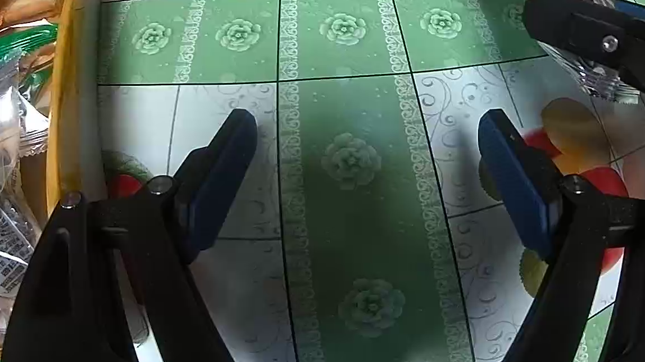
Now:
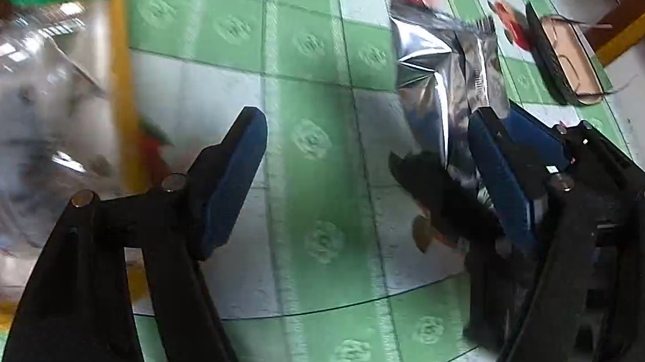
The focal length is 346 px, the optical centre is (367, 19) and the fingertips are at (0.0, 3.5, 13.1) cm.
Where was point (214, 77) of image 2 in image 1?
[213, 98]
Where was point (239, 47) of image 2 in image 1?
[246, 54]
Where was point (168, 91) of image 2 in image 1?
[157, 125]
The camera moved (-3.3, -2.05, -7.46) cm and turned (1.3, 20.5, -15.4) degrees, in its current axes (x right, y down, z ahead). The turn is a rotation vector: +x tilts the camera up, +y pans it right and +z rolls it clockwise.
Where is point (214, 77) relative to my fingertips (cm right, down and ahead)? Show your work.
Same point in image 1: (213, 98)
Lens distortion: noticeable, but triangulation still works here
Corrected for the turn = (213, 98) rotated by (-1.3, -20.5, 15.4) degrees = (3, 54)
Shift in x = 3 - 214 = -211 px
Pixels from centre = 3 - 367 = -364 px
Depth = (focal length * move right - pixels from centre * move ahead) / shift = (346 * (-3.3) - (-364) * (-7.46)) / (-211) = (-1141.8 - 2715.44) / (-211) = -3857.24 / (-211) = 18.3 cm
Right of the camera: about -8.8 cm
Down from the camera: about 3.3 cm
From the fingertips = (right, down, depth) - fingertips = (-8.8, 3.3, 18.3) - (0.0, 3.5, 13.1) = (-8.8, -0.2, 5.2) cm
Is that point where the fingertips would close? no
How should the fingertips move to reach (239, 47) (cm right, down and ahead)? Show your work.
Same point in image 1: (246, 54)
Lens distortion: small
Corrected for the turn = (246, 54) rotated by (-1.3, -20.5, 15.4) degrees = (72, 10)
Shift in x = 72 - 239 = -167 px
Pixels from centre = 72 - 367 = -295 px
Depth = (focal length * move right - pixels from centre * move ahead) / shift = (346 * (-3.3) - (-295) * (-7.46)) / (-167) = (-1141.8 - 2200.7) / (-167) = -3342.5 / (-167) = 20.0 cm
Right of the camera: about -7.8 cm
Down from the camera: about 1.7 cm
From the fingertips = (right, down, depth) - fingertips = (-7.8, 1.7, 20.0) - (0.0, 3.5, 13.1) = (-7.8, -1.8, 6.9) cm
Is that point where the fingertips would close? no
